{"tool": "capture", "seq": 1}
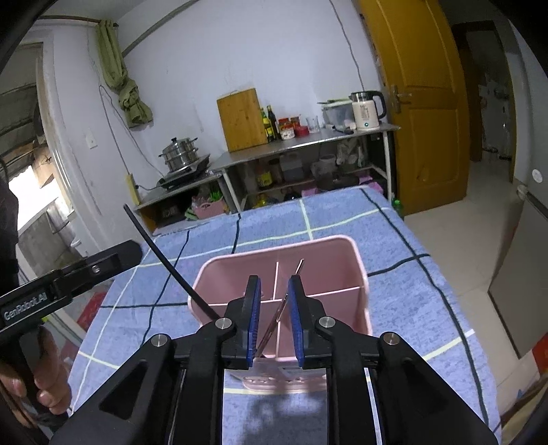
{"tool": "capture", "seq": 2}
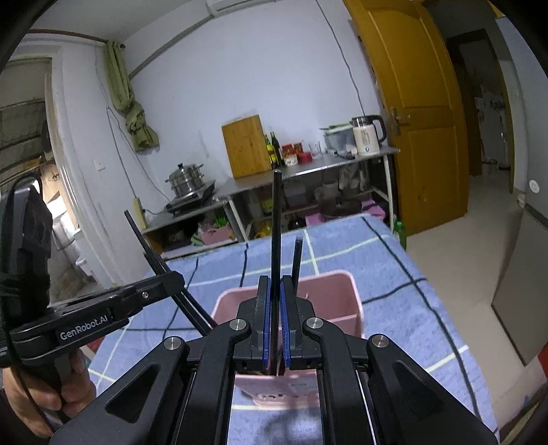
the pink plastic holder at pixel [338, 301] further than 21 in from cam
No.

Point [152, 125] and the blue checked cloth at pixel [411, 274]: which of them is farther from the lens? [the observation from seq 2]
Point [152, 125].

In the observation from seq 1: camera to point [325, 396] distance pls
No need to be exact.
Roughly 7 in.

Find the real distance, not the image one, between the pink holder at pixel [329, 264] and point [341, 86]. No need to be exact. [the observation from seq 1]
Roughly 63 in.

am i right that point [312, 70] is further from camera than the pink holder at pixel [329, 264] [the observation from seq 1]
Yes.

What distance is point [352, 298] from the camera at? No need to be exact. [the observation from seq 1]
Roughly 6 in.

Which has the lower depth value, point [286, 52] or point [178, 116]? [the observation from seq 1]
Point [286, 52].

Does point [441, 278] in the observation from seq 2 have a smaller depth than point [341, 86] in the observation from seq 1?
Yes.

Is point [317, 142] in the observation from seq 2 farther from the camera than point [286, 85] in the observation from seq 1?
Yes.

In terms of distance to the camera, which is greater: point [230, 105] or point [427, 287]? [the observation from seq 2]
Point [230, 105].

